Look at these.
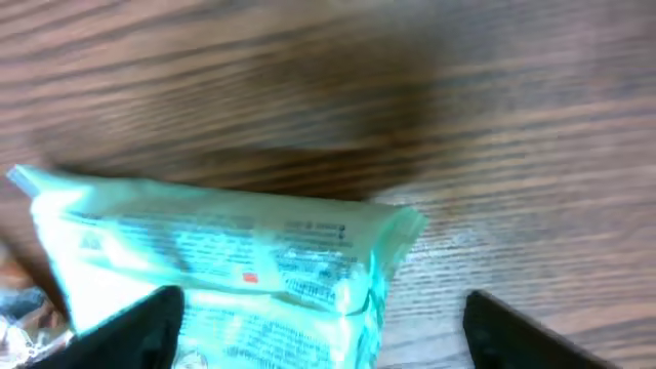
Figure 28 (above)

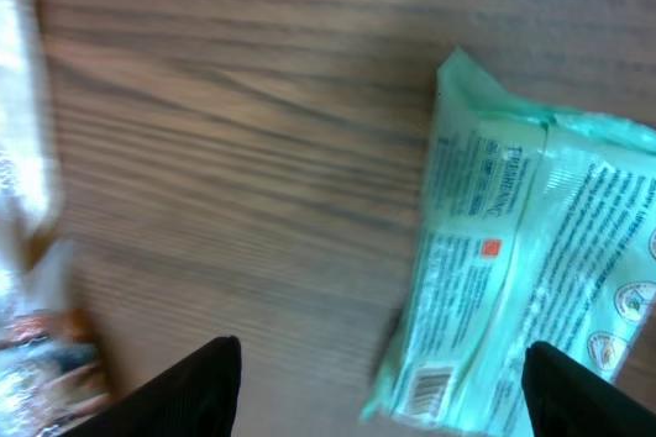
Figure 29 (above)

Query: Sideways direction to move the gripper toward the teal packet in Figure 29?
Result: right
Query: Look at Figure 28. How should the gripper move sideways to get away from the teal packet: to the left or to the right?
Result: right
